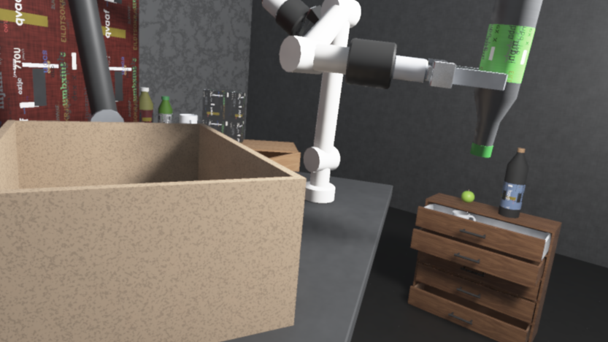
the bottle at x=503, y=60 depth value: 599 mm
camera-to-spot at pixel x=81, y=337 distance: 373 mm
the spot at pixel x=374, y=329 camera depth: 1954 mm
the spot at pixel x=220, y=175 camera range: 669 mm
